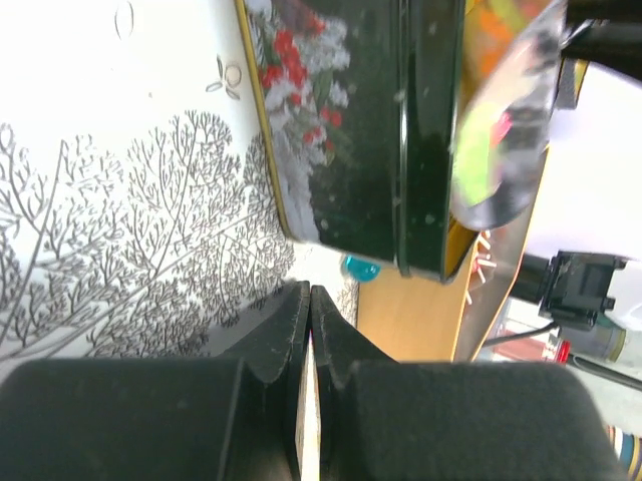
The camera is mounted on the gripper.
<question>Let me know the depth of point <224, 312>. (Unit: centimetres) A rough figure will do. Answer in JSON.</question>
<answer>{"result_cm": 12}</answer>
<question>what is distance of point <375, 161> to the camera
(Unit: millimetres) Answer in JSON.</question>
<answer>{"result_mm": 96}</answer>
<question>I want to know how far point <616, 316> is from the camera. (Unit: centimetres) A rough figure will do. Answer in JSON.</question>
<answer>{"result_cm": 41}</answer>
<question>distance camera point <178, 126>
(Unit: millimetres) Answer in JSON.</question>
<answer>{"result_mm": 91}</answer>
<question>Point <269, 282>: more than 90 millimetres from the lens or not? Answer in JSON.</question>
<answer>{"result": true}</answer>
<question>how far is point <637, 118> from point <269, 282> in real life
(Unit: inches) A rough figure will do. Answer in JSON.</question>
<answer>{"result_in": 27}</answer>
